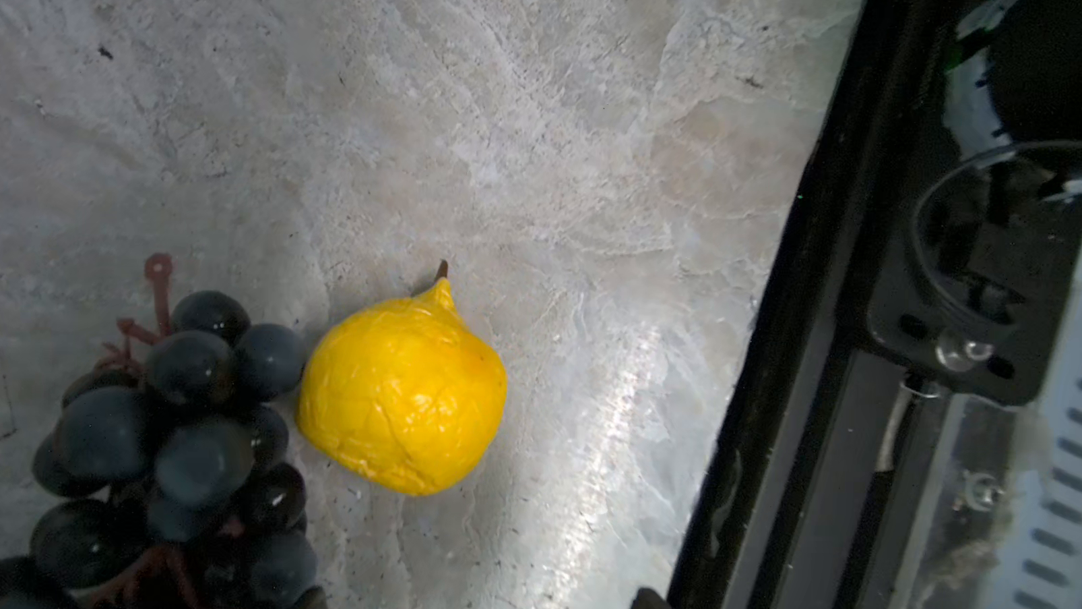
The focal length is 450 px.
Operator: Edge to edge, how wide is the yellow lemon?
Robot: 4.9 centimetres
